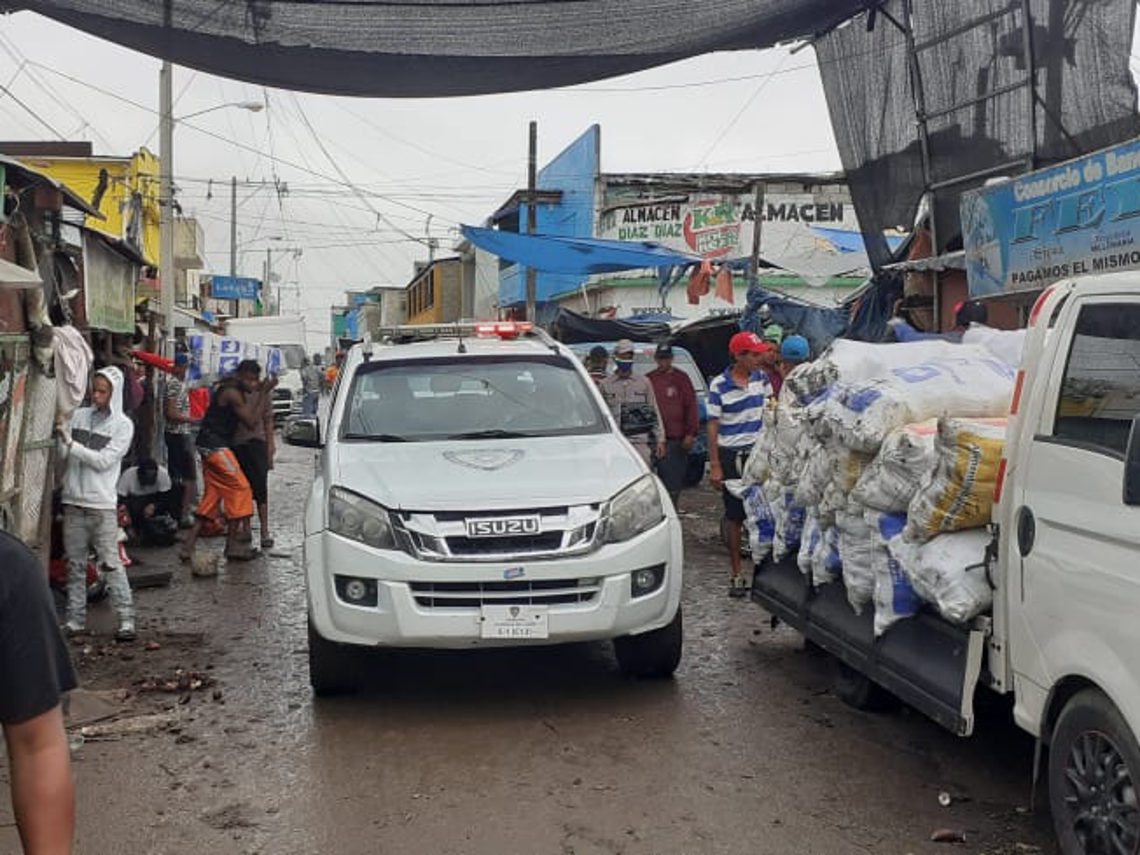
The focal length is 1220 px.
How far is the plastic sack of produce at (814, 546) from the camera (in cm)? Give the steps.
Endpoints: (810, 513), (814, 583)
Actual span ≈ 35.6 cm
Apparent span = √((814 - 810)² + (583 - 513)²) = 70 px
Depth = focal length × actual span / apparent span = 1220 × 35.6 / 70 = 620.5 cm
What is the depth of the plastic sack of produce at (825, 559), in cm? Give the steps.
Endpoints: (825, 527), (827, 583)
Actual span ≈ 27.3 cm
Apparent span = √((827 - 825)² + (583 - 527)²) = 56 px
Depth = focal length × actual span / apparent span = 1220 × 27.3 / 56 = 594.8 cm
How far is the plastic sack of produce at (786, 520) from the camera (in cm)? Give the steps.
Endpoints: (783, 489), (783, 558)
Actual span ≈ 37.3 cm
Apparent span = 558 - 489 = 69 px
Depth = focal length × actual span / apparent span = 1220 × 37.3 / 69 = 659.5 cm
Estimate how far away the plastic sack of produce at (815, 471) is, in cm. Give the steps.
Endpoints: (824, 445), (807, 506)
Actual span ≈ 31.3 cm
Apparent span = √((824 - 807)² + (506 - 445)²) = 63 px
Depth = focal length × actual span / apparent span = 1220 × 31.3 / 63 = 606.1 cm
